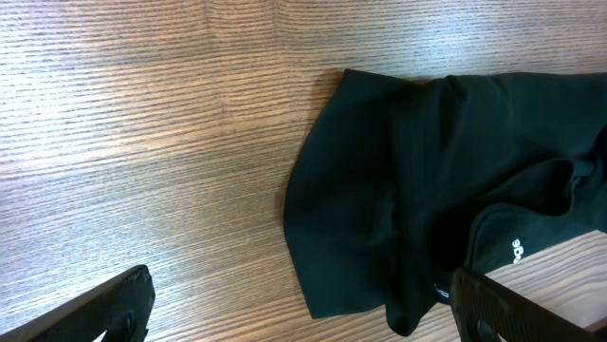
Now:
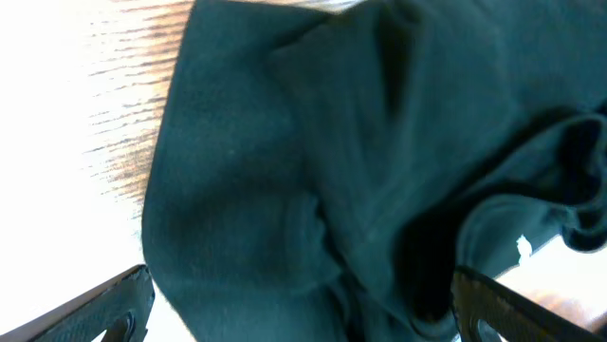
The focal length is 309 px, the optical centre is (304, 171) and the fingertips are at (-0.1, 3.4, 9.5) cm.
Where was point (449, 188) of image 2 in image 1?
[473, 194]
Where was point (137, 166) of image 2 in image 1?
[290, 156]
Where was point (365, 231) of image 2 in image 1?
[417, 210]
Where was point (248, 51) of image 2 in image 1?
[370, 99]
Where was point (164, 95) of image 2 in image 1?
[314, 117]
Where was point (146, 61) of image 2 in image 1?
[308, 98]
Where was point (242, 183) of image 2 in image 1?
[351, 174]
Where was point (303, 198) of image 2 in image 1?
[388, 185]
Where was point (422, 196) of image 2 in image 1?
[452, 196]
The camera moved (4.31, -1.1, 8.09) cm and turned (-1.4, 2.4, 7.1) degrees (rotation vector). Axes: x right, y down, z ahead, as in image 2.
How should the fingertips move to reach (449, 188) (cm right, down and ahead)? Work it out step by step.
Same point in image 1: (473, 194)
Lens distortion: small, but there's too little parallax to triangulate reliably
Depth by eye ≈ 15.4 cm
Right of the camera = (x - centre x) * depth / focal length = (449 - 304) * 15.4 / 309 = 7.2 cm
Down from the camera = (y - centre y) * depth / focal length = (188 - 171) * 15.4 / 309 = 0.8 cm
Offset = (right, down, depth) - fingertips = (7.2, 0.8, 15.4) - (-0.1, 3.4, 9.5) = (7.3, -2.6, 5.9) cm
Would the fingertips close on that exact spot? no
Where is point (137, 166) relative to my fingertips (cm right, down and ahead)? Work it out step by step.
Same point in image 1: (290, 156)
Lens distortion: small
Without the rotation = (290, 156) rotated by (1.4, -2.4, -7.1) degrees = (275, 151)
Disparity in x = 275 - 137 = 138 px
Pixels from centre = 275 - 304 = -29 px
Depth = (focal length * move right - pixels from centre * move ahead) / disparity = (309 * 4.31 - (-29) * 8.09) / 138 = (1331.79 - (-234.61)) / 138 = 1566.4 / 138 = 11.4 cm
Right of the camera = (x - centre x) * depth / focal length = (137 - 304) * 11.4 / 309 = -6.2 cm
Down from the camera = (y - centre y) * depth / focal length = (166 - 171) * 11.4 / 309 = -0.2 cm
Offset = (right, down, depth) - fingertips = (-6.2, -0.2, 11.4) - (-0.1, 3.4, 9.5) = (-6.1, -3.6, 1.9) cm
Would the fingertips close on that exact spot? no
